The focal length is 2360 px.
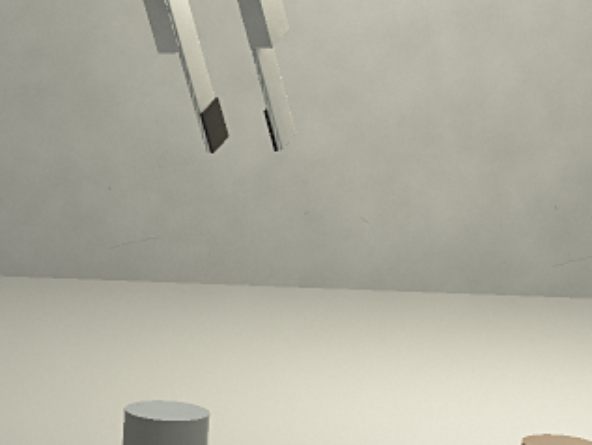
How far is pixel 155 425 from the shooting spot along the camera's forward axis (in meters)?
0.814

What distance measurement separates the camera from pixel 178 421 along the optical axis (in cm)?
81.4

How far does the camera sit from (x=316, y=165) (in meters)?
1.838

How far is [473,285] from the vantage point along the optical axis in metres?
1.874

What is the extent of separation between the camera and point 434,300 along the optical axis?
1.837 m

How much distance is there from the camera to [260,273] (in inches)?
72.62
